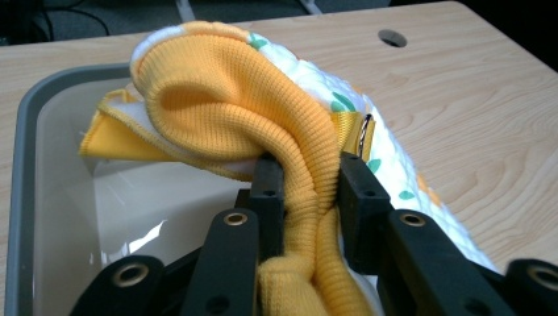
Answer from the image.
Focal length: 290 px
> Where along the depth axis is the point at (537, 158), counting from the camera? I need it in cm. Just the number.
35.5
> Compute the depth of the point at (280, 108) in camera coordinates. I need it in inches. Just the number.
3.6
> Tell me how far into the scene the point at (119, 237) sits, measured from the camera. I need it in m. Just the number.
0.222
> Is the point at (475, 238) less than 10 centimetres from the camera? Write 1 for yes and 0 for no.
0
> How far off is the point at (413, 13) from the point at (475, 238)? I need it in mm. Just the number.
429
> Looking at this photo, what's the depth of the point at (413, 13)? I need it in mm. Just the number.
524
